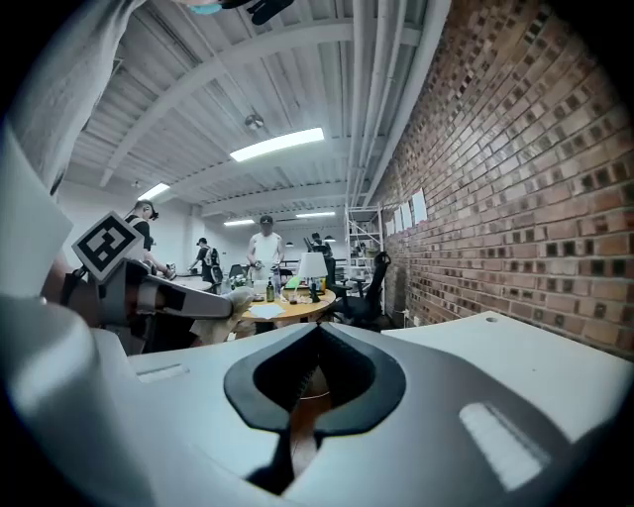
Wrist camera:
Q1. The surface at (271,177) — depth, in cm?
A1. 330.7 cm

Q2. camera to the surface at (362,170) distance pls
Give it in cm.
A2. 246.9 cm

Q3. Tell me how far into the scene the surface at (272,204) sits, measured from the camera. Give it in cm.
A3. 396.5 cm

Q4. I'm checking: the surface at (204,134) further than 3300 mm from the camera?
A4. No

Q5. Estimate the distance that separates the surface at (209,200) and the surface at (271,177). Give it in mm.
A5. 2454 mm

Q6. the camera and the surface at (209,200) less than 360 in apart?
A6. Yes

